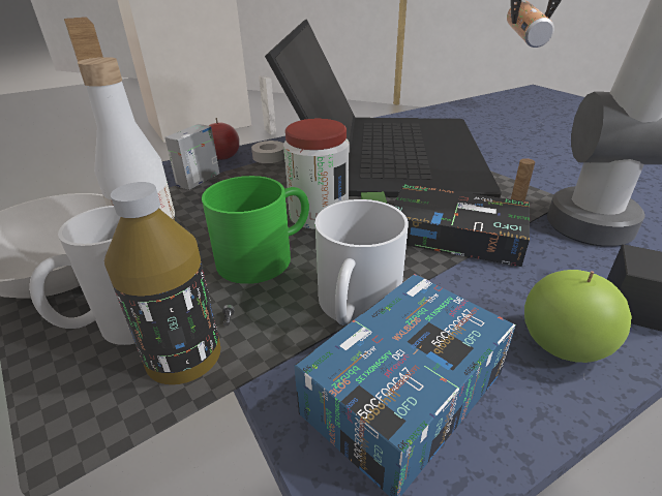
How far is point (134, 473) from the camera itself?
3.315 ft

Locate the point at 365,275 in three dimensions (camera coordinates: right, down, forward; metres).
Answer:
(0.031, 0.025, 0.387)

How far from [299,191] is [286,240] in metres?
0.061

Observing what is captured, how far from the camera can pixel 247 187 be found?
507mm

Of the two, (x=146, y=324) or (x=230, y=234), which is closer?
(x=146, y=324)

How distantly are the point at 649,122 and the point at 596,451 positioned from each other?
0.900 m

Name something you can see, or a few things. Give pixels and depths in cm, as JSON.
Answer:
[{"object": "jar", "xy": [317, 165], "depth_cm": 51.2}, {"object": "box", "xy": [465, 223], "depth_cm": 50.4}]

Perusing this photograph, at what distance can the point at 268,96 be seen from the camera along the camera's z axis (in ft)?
9.042

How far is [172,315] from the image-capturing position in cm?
32.8

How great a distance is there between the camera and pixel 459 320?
345 mm

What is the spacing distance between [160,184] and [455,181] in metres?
0.430

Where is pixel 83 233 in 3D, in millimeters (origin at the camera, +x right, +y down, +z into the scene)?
(-225, -14, 391)

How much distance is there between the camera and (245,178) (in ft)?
1.639

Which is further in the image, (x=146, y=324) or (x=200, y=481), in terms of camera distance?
(x=200, y=481)

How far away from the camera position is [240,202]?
51.4cm

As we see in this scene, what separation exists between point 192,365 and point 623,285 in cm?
39.7

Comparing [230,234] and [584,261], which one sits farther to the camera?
[584,261]

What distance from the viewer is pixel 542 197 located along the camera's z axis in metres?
0.633
